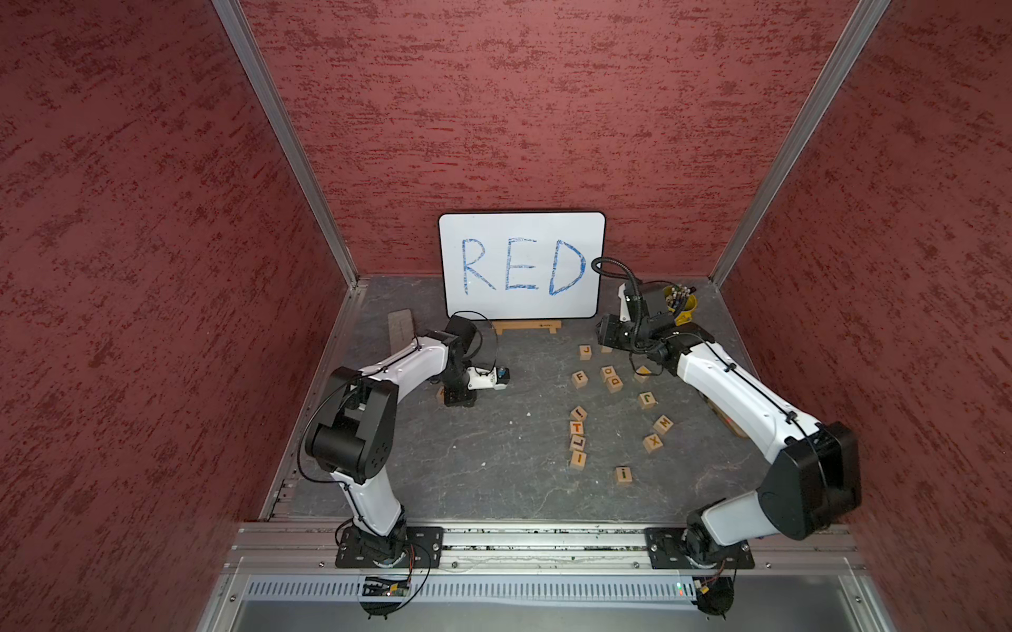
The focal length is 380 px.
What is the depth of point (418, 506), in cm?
80.9
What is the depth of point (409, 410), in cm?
94.7
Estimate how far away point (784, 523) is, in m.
0.462
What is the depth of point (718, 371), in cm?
53.6
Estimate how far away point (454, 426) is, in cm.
92.0
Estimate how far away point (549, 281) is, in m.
1.014
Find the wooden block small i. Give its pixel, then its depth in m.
(623, 474), 0.823 m
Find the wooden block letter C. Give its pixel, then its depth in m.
(646, 400), 0.932 m
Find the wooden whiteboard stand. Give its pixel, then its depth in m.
(500, 326), 1.046 m
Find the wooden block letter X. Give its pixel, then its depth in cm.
(651, 443), 86.7 cm
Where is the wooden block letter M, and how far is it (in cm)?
(663, 423), 89.9 cm
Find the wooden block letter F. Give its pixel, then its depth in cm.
(580, 379), 96.7 cm
